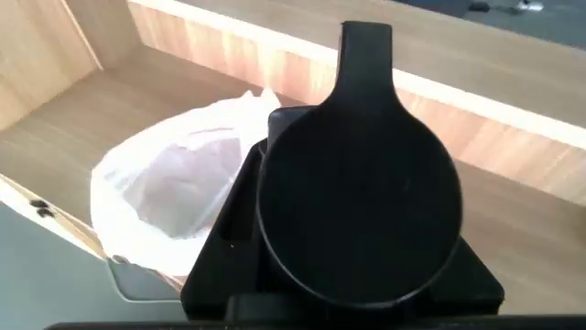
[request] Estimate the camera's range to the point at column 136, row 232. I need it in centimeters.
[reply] 46.9
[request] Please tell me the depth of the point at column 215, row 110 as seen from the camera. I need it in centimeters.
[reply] 53.2
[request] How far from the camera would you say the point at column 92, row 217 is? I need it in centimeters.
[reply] 47.3
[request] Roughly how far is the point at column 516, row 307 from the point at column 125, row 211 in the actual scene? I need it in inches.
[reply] 26.4
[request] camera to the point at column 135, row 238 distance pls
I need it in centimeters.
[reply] 43.7
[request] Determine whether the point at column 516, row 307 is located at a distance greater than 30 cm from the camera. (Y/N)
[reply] Y
